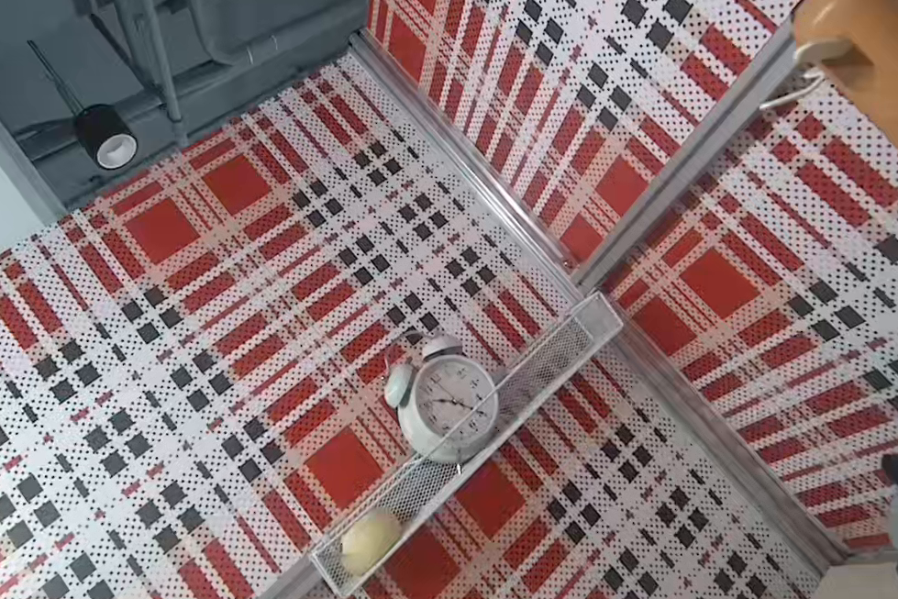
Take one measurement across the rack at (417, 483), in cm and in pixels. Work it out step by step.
Physical span ≈ 44.9 cm
Edge pixels: (323, 578), (606, 299)
Span in the image = √((606 - 323)² + (578 - 299)²) = 397 px
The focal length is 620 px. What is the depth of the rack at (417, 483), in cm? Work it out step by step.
Depth = focal length × physical span / span in the image = 620 × 44.9 / 397 = 70.1 cm
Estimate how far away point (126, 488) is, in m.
0.697
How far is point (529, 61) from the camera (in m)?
0.736
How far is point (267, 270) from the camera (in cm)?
81.7
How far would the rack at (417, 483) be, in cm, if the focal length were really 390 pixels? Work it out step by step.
Depth = focal length × physical span / span in the image = 390 × 44.9 / 397 = 44.1 cm
